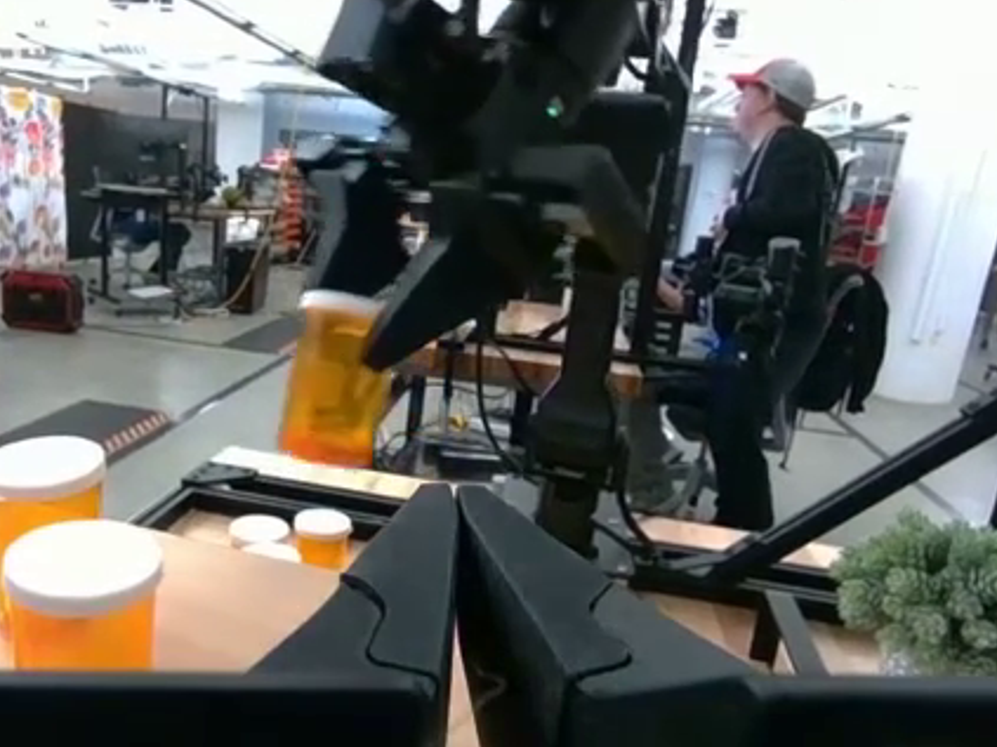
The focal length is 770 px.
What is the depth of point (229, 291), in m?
5.396
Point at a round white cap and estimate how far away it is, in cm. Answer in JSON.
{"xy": [48, 467], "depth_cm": 28.9}
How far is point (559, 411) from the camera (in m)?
0.657
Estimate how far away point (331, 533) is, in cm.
60.3
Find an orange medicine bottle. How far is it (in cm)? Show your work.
Pixel: (335, 392)
Edges: (325, 463), (352, 295)
Span in pixels = sqrt((352 - 325)^2 + (463 - 295)^2) = 170 px
Actual span: about 7.2 cm
Depth = focal length * actual span / span in pixels = 770 * 7.2 / 170 = 32.6 cm
